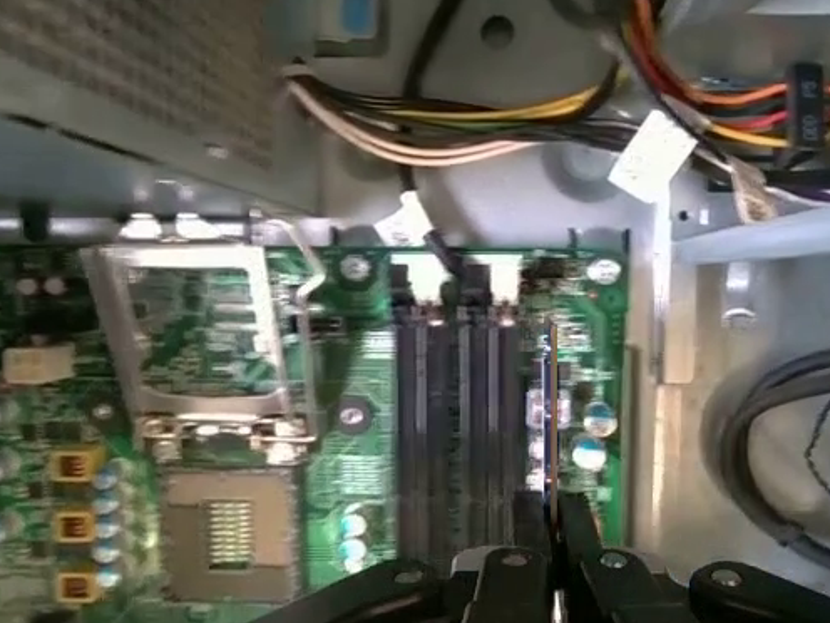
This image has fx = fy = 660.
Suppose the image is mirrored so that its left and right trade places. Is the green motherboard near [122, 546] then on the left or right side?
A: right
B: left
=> A
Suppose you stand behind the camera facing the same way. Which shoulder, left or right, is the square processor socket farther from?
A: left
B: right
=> B
